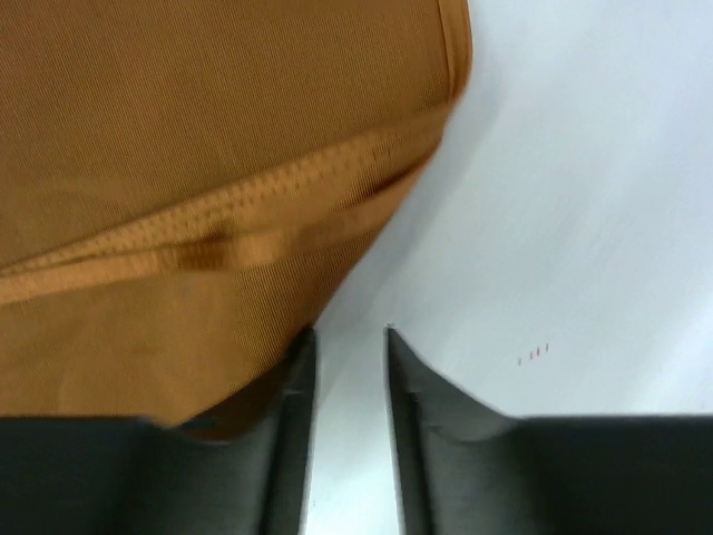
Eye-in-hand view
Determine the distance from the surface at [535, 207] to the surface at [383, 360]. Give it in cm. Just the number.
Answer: 7.8
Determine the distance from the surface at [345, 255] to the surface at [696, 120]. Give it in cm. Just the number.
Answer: 13.8
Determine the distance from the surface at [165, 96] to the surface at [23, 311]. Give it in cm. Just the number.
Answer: 8.0
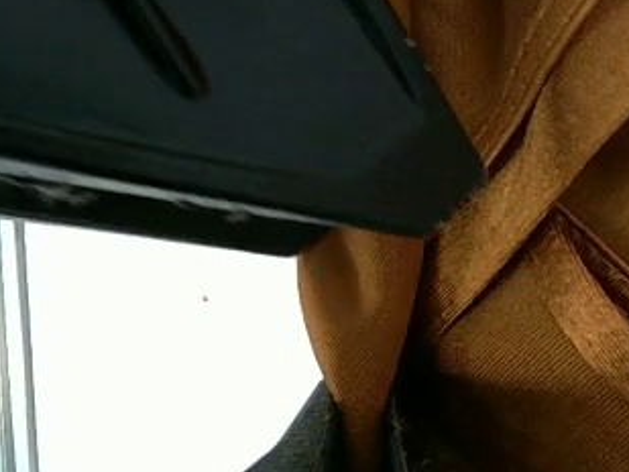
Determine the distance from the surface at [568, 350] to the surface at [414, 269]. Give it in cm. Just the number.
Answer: 2.8
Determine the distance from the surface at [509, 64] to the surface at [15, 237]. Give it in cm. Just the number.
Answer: 18.9
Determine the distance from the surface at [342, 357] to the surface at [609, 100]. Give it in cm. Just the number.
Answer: 5.5
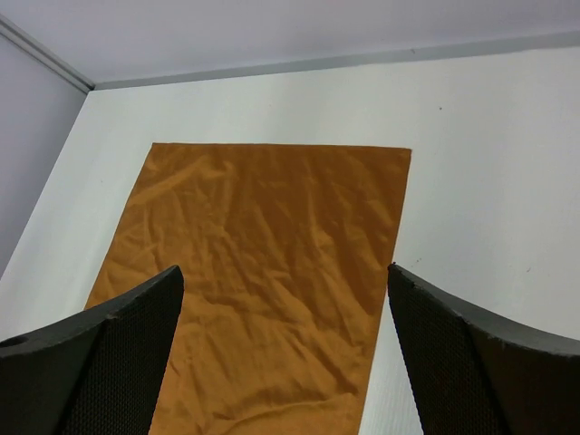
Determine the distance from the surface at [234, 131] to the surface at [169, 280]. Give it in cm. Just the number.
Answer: 49.8
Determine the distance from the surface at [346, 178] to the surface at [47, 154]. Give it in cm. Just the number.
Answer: 77.5
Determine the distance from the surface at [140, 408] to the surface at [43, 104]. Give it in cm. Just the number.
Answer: 96.8
